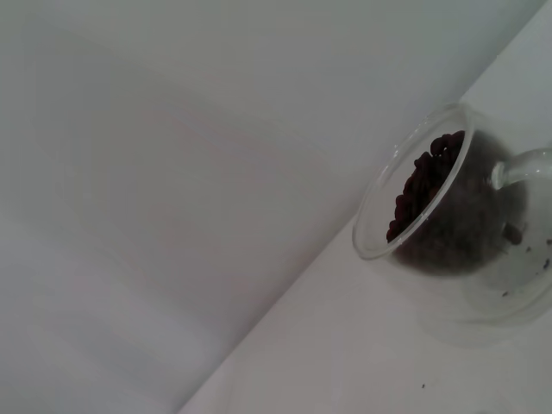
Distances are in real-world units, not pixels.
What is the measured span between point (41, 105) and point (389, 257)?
40.7 centimetres

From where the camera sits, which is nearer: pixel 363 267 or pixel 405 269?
pixel 405 269

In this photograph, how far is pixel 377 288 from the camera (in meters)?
0.408

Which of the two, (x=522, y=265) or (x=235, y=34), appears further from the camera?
(x=235, y=34)

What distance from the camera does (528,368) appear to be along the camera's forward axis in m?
0.235

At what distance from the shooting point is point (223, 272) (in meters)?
0.609

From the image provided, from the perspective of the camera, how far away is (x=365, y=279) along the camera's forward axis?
435mm

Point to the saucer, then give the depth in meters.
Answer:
[518,294], 0.265 meters

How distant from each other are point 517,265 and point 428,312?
0.235 feet

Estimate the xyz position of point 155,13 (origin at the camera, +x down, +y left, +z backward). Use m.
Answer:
(-0.173, 0.112, -0.468)

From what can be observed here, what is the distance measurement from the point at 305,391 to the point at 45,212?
348 millimetres

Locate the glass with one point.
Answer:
(448, 202)

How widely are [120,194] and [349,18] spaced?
0.296 meters

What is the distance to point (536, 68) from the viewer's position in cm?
38.4

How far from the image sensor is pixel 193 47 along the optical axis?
48.2 centimetres

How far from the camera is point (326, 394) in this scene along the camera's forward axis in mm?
393

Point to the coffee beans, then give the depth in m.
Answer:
[423,195], 0.281 m

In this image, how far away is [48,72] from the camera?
1.639 ft

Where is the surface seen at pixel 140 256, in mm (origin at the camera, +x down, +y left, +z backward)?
(56, 163, -603)

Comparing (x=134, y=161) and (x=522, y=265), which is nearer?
(x=522, y=265)
